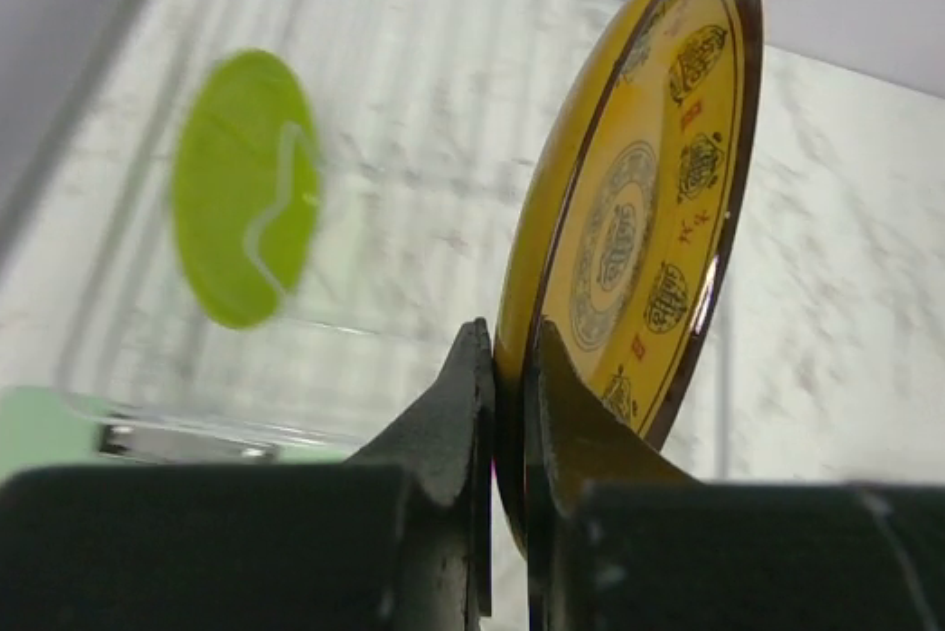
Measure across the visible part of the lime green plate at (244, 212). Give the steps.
Actual span ≈ 14.4 cm
Edges: (245, 51), (245, 328)
Span in the image = 328 - 51 = 277 px
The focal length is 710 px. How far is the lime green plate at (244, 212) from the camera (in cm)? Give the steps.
Depth = focal length × actual span / span in the image = 710 × 14.4 / 277 = 36.9 cm
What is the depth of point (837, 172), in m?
0.551
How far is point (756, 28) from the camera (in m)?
0.193
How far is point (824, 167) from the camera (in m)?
0.551
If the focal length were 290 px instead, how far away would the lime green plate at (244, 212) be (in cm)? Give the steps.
Depth = focal length × actual span / span in the image = 290 × 14.4 / 277 = 15.1 cm
